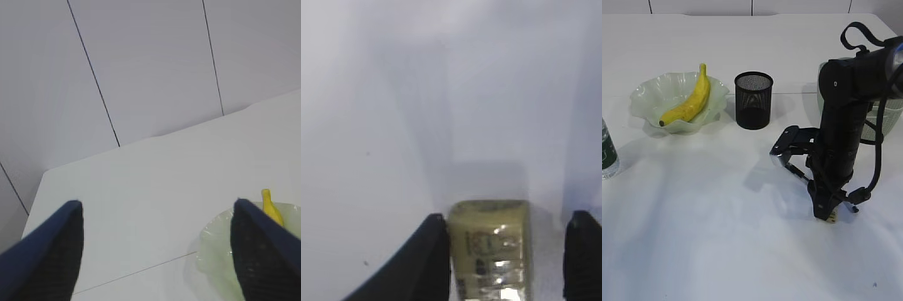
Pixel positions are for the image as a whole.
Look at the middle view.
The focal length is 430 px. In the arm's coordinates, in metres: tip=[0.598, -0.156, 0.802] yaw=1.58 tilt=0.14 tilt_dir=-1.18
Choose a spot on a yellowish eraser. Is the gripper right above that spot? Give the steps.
Yellowish eraser: at (489, 258)
Spot straight below the gripper: (503, 225)
Gap right in the picture ≈ -0.003 m
Gap up in the picture ≈ -0.007 m
Picture right, in the arm's axes = (cos(yaw), sin(yaw)) = (cos(1.58), sin(1.58)) = (-0.009, 1.000)
Picture up, in the arm's axes = (-sin(yaw), cos(yaw)) = (-1.000, -0.009)
Move = gap right * picture right + gap up * picture up = -0.003 * (-0.009, 1.000) + (-0.007) * (-1.000, -0.009) = (0.007, -0.003) m
Target = tip + move = (0.598, -0.156) + (0.007, -0.003) = (0.605, -0.159) m
Length of the move = sqrt(0.007^2 + (-0.003)^2) = 0.008 m
Lined up (within 0.02 m)? 0.008 < 0.02, so yes
